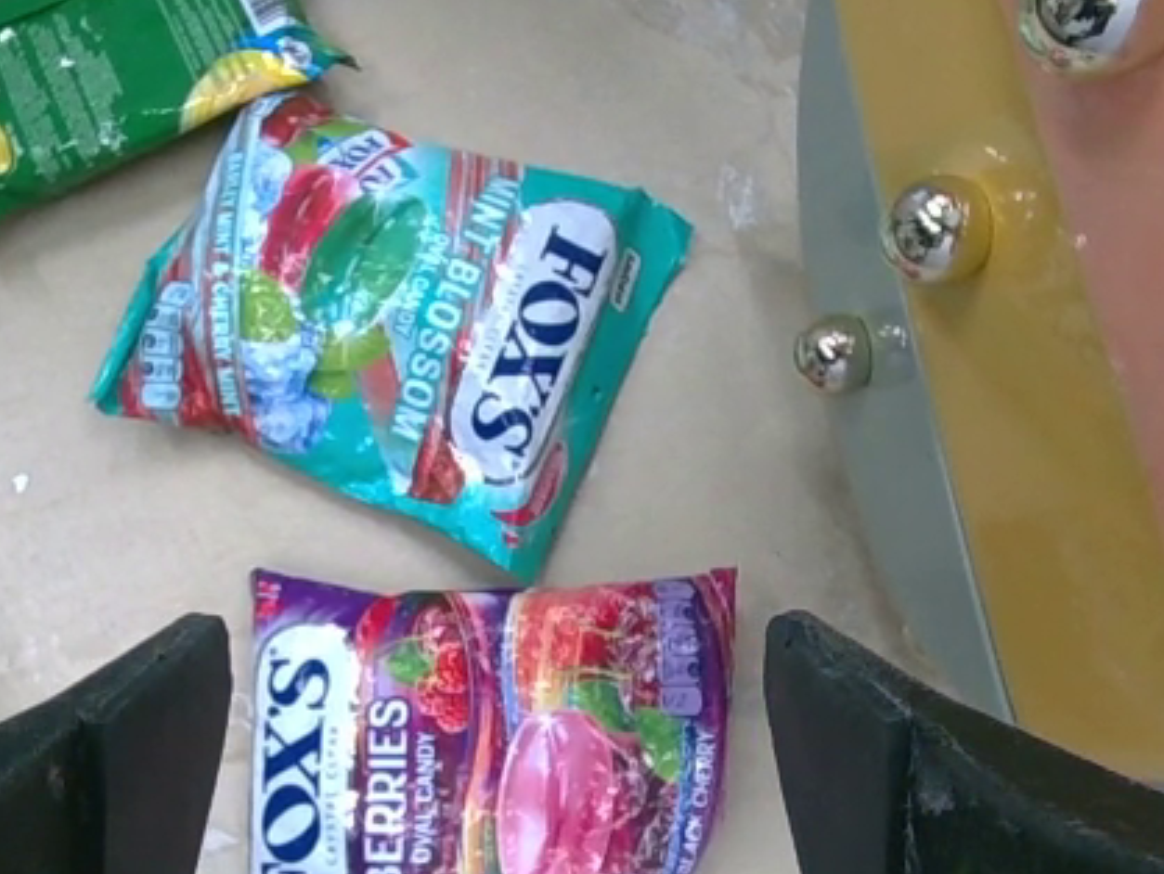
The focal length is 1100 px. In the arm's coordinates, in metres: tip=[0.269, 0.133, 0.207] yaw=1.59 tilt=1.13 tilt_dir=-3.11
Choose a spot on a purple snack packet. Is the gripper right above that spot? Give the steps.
Purple snack packet: at (494, 766)
Where the gripper would land: (520, 708)
Gap right in the image: about -0.007 m
Gap up in the image: about -0.016 m
Image right, in the arm's axes = (cos(yaw), sin(yaw)) = (cos(1.59), sin(1.59)) = (-0.019, 1.000)
Image up, in the arm's axes = (-sin(yaw), cos(yaw)) = (-1.000, -0.019)
Move = gap right * image right + gap up * image up = -0.007 * (-0.019, 1.000) + (-0.016) * (-1.000, -0.019) = (0.016, -0.007) m
Target = tip + move = (0.269, 0.133) + (0.016, -0.007) = (0.285, 0.126) m
Distance to move = sqrt(0.016^2 + (-0.007)^2) = 0.017 m
Lined up (within 0.02 m)? 0.017 < 0.02, so yes
